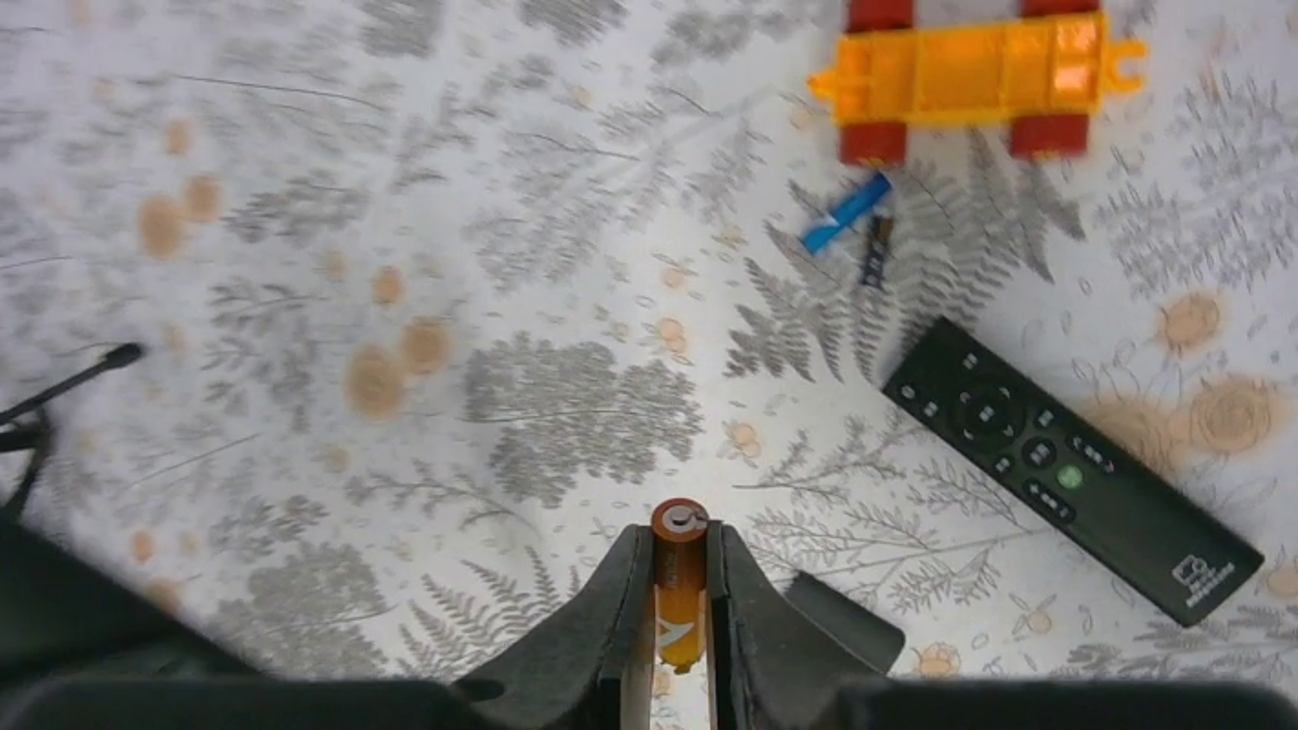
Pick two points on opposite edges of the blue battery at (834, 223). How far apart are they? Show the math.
Real span ≈ 4.3 cm
Endpoints: (806, 249), (886, 178)
Apparent span = √((886 - 806)² + (249 - 178)²) = 107 px
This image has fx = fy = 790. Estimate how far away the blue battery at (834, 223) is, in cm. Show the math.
Distance from the camera = focal length · real span / apparent span = 790 · 4.3 / 107 = 31.7 cm
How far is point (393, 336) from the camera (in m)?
0.428
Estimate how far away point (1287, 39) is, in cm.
27.5
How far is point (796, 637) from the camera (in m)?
0.091
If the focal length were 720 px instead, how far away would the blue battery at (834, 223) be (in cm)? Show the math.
Distance from the camera = focal length · real span / apparent span = 720 · 4.3 / 107 = 28.9 cm
